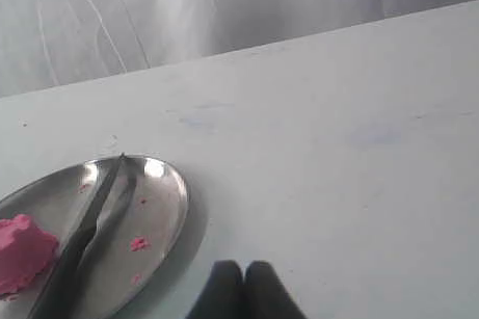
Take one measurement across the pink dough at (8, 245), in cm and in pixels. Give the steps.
True size ≈ 6.9 cm
Endpoints: (0, 221), (24, 287)
Size in the image = √((24 − 0)² + (287 − 221)²) = 70 px
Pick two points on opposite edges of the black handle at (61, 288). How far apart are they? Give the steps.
True size ≈ 2.6 cm
Endpoints: (48, 281), (74, 295)
Size in the image = √((74 − 48)² + (295 − 281)²) = 30 px
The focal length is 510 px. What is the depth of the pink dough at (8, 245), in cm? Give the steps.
Depth = focal length × true size / size in the image = 510 × 6.9 / 70 = 50.3 cm
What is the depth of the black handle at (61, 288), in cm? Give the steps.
Depth = focal length × true size / size in the image = 510 × 2.6 / 30 = 44.2 cm
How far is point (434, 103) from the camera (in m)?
0.519
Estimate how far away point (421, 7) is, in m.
0.767
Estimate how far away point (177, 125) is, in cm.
65.7
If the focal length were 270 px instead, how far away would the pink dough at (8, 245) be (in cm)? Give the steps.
Depth = focal length × true size / size in the image = 270 × 6.9 / 70 = 26.6 cm
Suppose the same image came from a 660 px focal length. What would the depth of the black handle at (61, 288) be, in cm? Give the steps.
Depth = focal length × true size / size in the image = 660 × 2.6 / 30 = 57.2 cm
